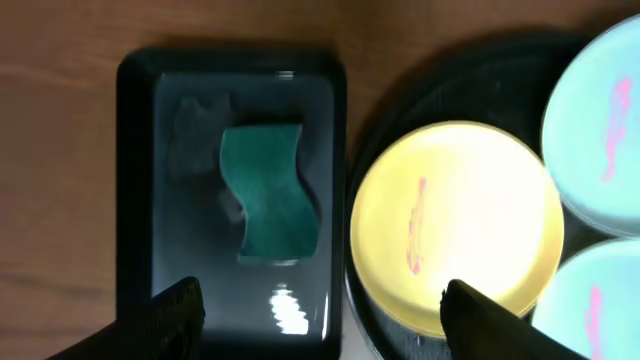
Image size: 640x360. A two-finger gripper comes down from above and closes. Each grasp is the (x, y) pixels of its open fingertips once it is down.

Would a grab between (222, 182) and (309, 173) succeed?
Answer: Yes

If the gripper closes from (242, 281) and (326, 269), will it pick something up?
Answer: No

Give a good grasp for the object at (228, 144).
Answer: [[226, 200], [319, 185]]

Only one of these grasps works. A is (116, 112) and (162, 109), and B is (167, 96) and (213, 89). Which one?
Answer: A

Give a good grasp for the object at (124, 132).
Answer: [[219, 45], [227, 83]]

